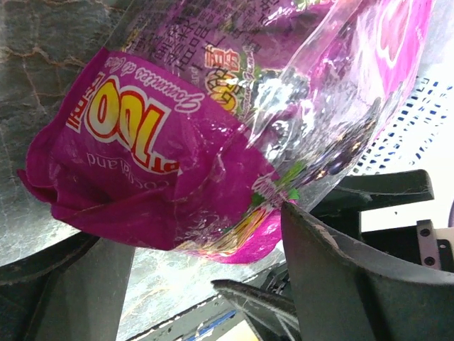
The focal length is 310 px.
the bag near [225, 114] L-R distance from jaws ... 5 millimetres right
